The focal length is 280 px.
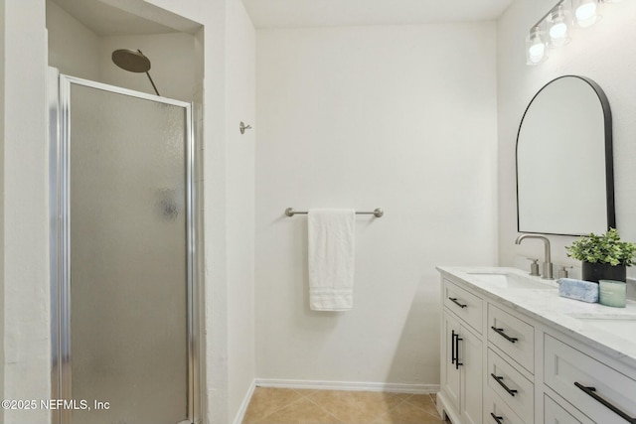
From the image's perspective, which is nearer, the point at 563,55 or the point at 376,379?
the point at 563,55

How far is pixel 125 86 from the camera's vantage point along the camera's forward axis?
68.2 inches

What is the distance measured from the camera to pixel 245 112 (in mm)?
1656

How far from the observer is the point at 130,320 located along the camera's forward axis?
123 centimetres

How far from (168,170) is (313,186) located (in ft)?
2.77

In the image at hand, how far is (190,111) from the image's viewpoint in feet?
4.39

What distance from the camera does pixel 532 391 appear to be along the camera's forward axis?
0.86 metres

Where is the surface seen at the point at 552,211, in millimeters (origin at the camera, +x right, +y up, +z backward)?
(1111, 5, -1338)

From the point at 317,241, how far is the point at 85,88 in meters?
1.30

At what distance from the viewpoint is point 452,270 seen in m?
1.45

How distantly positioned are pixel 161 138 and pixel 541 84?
1882 mm

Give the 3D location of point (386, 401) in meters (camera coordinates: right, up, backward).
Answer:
(0.41, -1.14, -1.69)

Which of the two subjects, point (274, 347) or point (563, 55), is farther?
point (274, 347)

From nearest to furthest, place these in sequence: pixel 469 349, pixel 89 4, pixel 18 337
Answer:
1. pixel 18 337
2. pixel 469 349
3. pixel 89 4

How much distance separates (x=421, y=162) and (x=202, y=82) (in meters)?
1.32

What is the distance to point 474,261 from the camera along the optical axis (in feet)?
5.80

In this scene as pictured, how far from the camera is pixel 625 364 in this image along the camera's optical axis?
23.2 inches

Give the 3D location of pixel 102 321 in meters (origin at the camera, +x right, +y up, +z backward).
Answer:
(-0.89, -0.45, -1.16)

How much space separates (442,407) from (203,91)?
203cm

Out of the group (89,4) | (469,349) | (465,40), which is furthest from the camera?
(465,40)

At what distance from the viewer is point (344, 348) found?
5.95 ft

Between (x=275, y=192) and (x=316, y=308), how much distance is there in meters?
0.78

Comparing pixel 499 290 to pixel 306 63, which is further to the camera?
pixel 306 63
